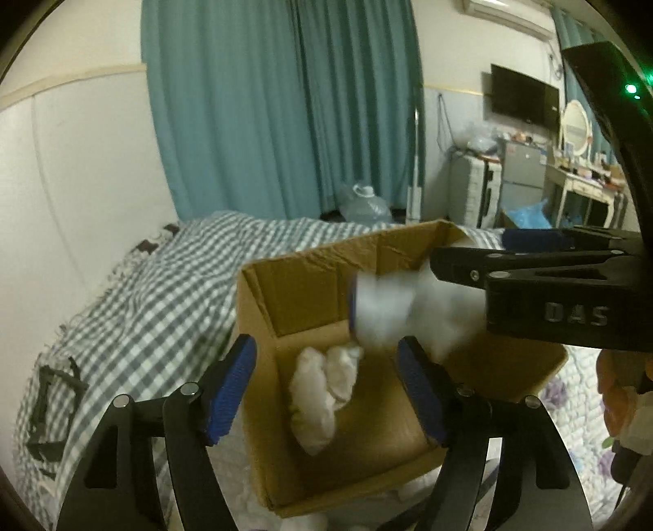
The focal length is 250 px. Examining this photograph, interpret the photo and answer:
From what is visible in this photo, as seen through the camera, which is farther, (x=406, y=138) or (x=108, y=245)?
(x=406, y=138)

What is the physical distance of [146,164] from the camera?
0.461 m

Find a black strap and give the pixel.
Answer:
(53, 392)

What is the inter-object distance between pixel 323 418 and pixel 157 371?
159 millimetres

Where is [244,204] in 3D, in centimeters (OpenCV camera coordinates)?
(-35.0, -30.6, 104.3)

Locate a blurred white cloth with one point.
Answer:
(392, 315)

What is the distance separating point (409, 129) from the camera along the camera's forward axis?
172.8cm

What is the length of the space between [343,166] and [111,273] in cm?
195.8

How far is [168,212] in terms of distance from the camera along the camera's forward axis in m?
0.564

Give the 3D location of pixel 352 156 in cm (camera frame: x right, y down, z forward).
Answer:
(23.8, -98.4, 195.4)

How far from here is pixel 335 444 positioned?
0.599 feet

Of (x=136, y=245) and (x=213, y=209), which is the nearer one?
(x=136, y=245)

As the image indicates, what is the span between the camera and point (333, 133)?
184.9cm

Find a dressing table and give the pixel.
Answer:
(580, 180)

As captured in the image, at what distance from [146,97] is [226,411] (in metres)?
0.713

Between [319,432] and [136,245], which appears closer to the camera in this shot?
[319,432]

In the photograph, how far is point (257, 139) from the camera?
1081 mm

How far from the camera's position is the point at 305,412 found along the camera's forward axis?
180 mm

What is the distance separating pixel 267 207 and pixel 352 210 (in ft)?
1.704

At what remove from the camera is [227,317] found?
0.293 metres

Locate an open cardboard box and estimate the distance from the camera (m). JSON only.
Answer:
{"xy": [286, 302], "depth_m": 0.240}
